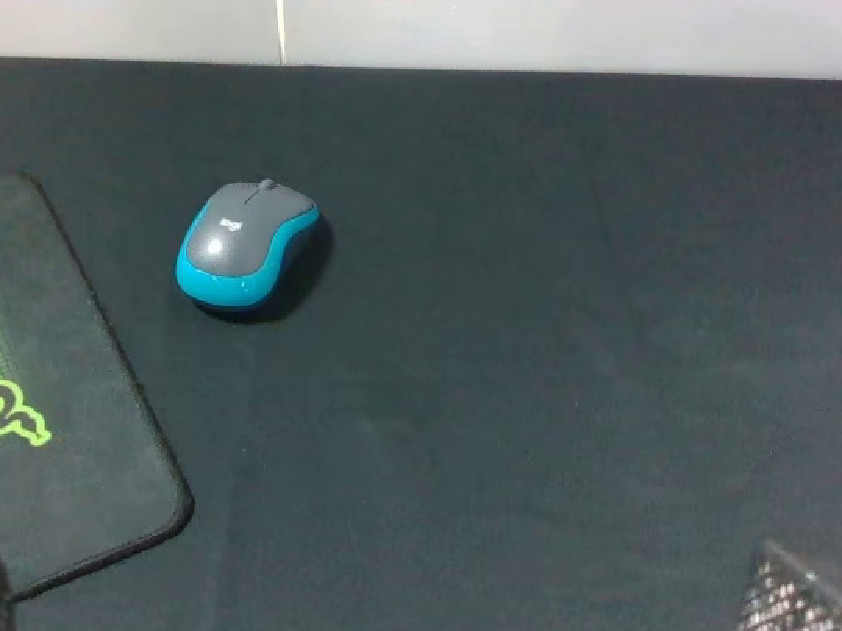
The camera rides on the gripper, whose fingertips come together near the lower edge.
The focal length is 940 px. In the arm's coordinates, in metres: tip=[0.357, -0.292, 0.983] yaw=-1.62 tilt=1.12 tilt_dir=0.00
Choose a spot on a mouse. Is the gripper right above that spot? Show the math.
Mouse: pixel (244, 250)
Going straight down, the gripper lands: below the picture
Error right in the picture ≈ -0.074 m
Error up in the picture ≈ 0.315 m
Picture right, in the arm's axes = (cos(yaw), sin(yaw)) = (cos(-1.62), sin(-1.62)) = (-0.049, -0.999)
Picture up, in the arm's axes = (-sin(yaw), cos(yaw)) = (0.999, -0.049)
Move = error right * picture right + error up * picture up = -0.074 * (-0.049, -0.999) + 0.315 * (0.999, -0.049) = (0.318, 0.058) m
New position = tip + move = (0.357, -0.292) + (0.318, 0.058) = (0.675, -0.234) m
Length of the move = sqrt(0.318^2 + 0.058^2) = 0.323 m
Lined up (within 0.02 m)? 0.323 >= 0.02, so no
